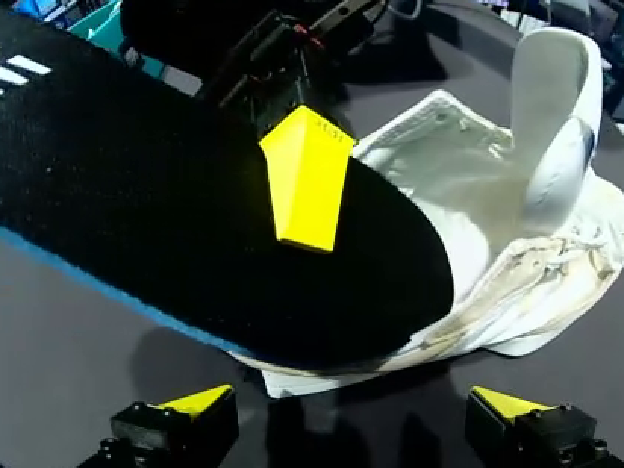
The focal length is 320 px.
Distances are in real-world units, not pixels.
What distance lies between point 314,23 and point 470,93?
0.26 meters

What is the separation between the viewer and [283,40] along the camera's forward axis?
0.366ft

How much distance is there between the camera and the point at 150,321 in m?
0.21

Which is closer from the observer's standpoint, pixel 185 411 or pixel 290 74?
pixel 185 411

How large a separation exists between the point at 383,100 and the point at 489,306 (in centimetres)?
24.8

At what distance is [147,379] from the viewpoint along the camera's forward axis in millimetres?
189

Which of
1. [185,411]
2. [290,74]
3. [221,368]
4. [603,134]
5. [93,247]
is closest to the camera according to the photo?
[93,247]

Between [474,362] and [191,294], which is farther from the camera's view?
[474,362]

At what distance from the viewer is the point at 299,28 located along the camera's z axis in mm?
113

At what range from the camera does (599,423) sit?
12.0 cm

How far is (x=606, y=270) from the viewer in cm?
12.7

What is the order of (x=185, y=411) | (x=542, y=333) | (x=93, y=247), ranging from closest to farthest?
(x=93, y=247)
(x=185, y=411)
(x=542, y=333)

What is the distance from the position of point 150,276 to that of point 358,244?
64mm

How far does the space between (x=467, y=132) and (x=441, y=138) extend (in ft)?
0.04

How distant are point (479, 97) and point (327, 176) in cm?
29.6

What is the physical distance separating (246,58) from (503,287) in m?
0.14

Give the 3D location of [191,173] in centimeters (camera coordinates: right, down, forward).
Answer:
(-3.0, -1.5, 7.5)

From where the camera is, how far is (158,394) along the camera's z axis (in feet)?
0.60

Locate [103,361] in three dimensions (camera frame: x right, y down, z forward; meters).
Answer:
(-0.170, 0.090, 0.200)

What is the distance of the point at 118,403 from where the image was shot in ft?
0.59

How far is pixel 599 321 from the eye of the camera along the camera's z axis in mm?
156

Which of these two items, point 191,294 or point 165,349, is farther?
point 165,349

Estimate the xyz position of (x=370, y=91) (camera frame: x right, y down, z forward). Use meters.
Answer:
(0.055, -0.150, 0.309)
